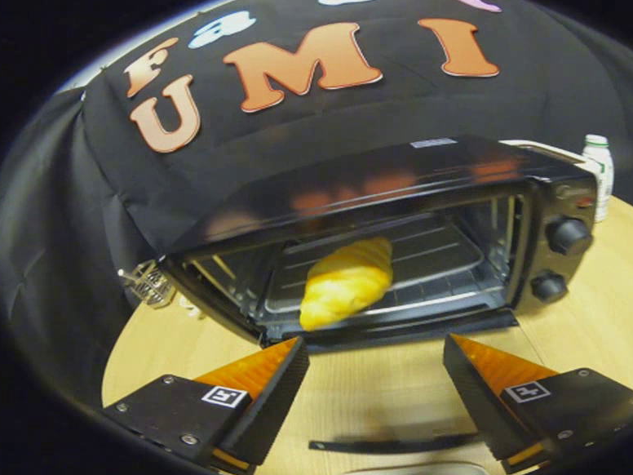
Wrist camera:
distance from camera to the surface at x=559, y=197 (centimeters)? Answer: 11.5 centimeters
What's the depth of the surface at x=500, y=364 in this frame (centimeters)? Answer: 8.4 centimeters
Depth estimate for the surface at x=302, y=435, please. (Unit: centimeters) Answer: 18.0 centimeters
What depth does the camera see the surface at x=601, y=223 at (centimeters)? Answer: 25.5 centimeters
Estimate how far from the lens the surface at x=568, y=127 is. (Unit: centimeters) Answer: 46.7 centimeters
